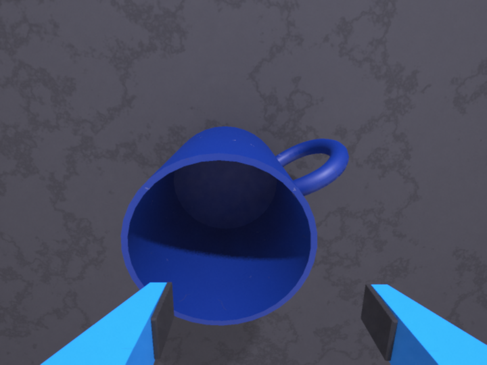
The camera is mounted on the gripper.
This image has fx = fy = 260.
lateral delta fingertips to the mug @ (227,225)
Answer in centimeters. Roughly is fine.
Left 2 centimeters.
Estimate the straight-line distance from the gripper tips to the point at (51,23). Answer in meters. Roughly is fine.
0.23 meters.
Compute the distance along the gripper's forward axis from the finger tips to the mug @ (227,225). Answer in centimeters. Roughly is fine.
13 centimeters.
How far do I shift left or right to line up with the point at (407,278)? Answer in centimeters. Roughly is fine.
Right 16 centimeters.
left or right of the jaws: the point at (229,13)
Left.
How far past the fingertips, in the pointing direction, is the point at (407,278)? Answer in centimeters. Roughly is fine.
15 centimeters.
